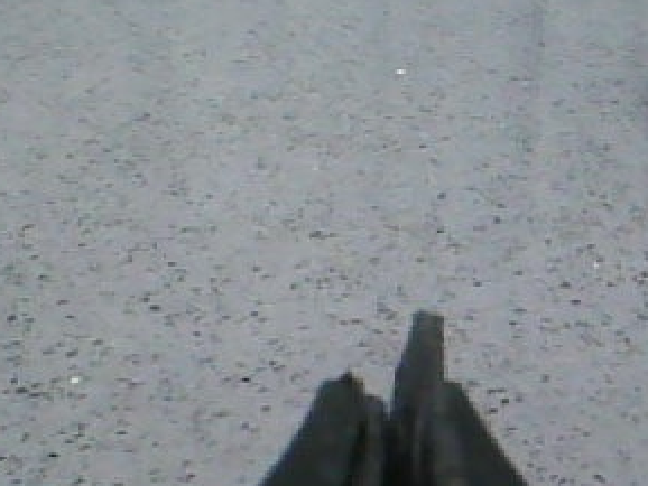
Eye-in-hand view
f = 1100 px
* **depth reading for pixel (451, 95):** 37.4 cm
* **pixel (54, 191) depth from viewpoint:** 32.0 cm
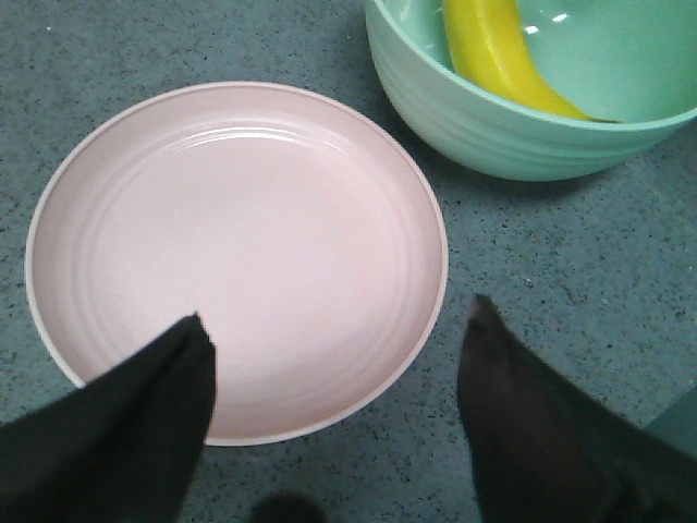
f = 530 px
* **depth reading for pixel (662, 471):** 6.7 cm
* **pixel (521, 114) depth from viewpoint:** 22.7 cm
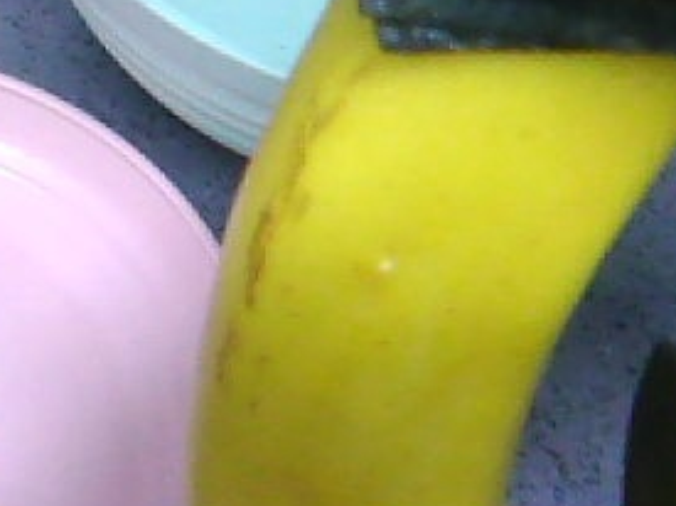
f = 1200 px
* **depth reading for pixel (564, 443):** 31.0 cm
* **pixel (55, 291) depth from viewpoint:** 29.8 cm
